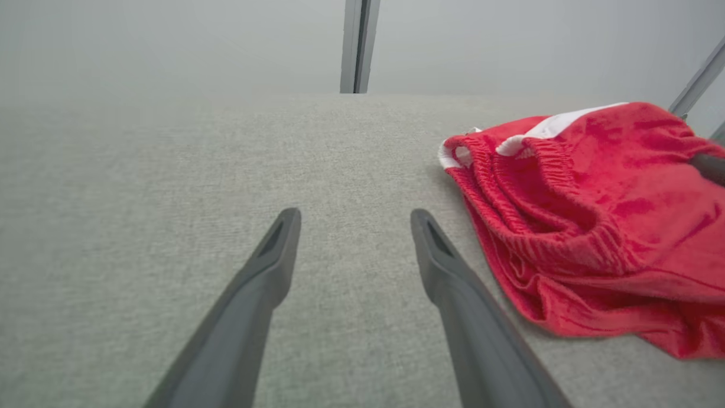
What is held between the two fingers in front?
Nothing
Which one is more distant from the lens: the spot at [285, 16] or the ribbed waistband at [555, 188]?
the spot at [285, 16]
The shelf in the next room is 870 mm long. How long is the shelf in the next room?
The shelf in the next room is 870 mm long.
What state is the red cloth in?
Loosely folded and rumpled
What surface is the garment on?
It is on a flat, grey, fabric-like surface.
